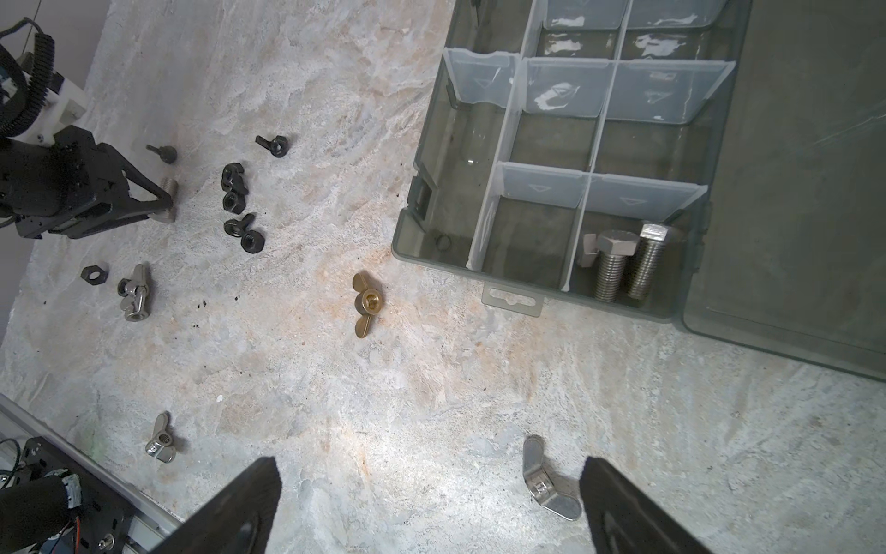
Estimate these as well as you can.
Input: Which side of the brass wing nut @ [367, 303] is the inner side, facing the lid @ [789, 281], in the image, right or left?
Output: right
Input: Sweeping your eyes right to left across the picture, which one do you see second, the lid @ [789, 281] or the brass wing nut @ [367, 303]?
Output: the brass wing nut
